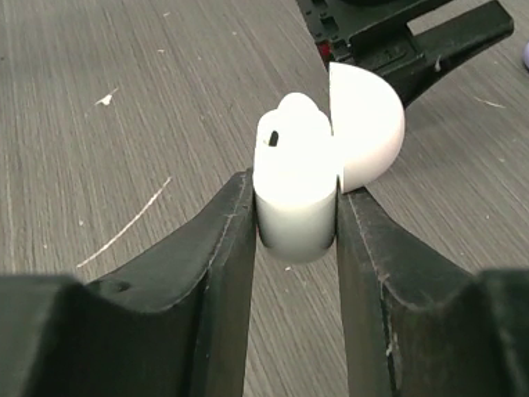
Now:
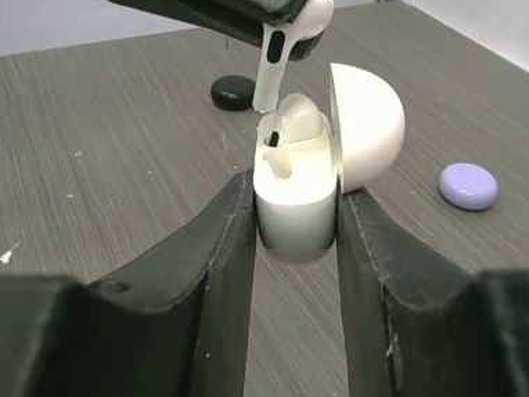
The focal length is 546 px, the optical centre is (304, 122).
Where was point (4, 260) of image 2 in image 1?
[105, 102]
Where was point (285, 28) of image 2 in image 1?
moved
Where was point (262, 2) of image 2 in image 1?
moved
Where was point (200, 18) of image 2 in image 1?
moved
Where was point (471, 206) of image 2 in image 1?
out of view
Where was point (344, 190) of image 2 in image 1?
on the gripper
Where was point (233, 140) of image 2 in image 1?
hidden
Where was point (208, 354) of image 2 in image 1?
on the gripper
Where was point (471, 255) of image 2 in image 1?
out of view
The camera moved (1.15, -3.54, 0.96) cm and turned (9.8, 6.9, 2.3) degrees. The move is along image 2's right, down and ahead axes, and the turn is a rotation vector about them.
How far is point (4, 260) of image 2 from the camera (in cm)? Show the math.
Match in image 1: (105, 102)
Lens distortion: small
Without the rotation = (105, 102) rotated by (-9.8, -6.9, -2.3) degrees = (25, 207)
Disparity in y = 207 − 260 = -53 px
Pixels from centre = 207 − 122 = 85 px
Depth = (focal length × move down − pixels from centre × move ahead) ÷ disparity = (546 × (-3.54) − 85 × 0.96) ÷ (-53) = (-1932.84 − 81.6) ÷ (-53) = -2014.44 ÷ (-53) = 38.0 cm
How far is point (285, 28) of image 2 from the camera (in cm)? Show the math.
Match in image 1: it moved, so can't triangulate
Depth ≈ 11.8 cm
